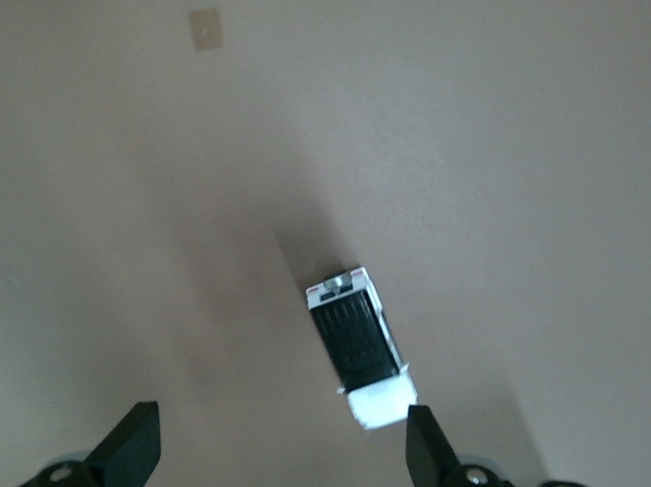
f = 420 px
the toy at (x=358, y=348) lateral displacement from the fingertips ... 43 mm to the right
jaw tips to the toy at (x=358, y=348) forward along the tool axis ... 131 mm
